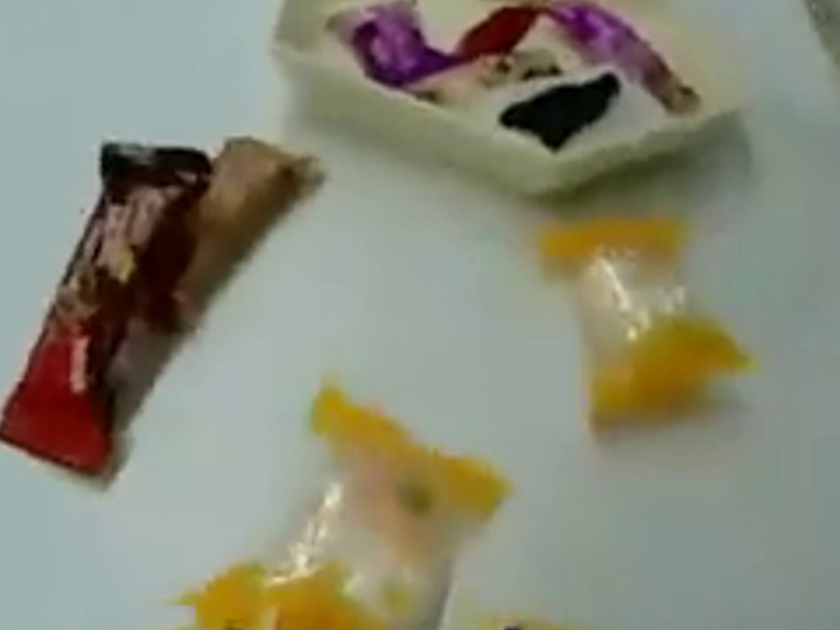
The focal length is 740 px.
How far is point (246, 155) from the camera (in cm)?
25.3
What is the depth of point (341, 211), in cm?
25.3
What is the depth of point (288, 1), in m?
0.293
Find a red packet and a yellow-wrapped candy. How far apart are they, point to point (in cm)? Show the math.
Red packet: at (134, 253), depth ≈ 20.1 cm
Yellow-wrapped candy: at (652, 351), depth ≈ 19.7 cm
Offset across the image ≈ 14.8 cm
Depth offset = 20.1 − 19.7 = 0.4 cm
Distance = √(offset across the image² + depth offset²) = √(14.8² + 0.4²) = 14.8 cm
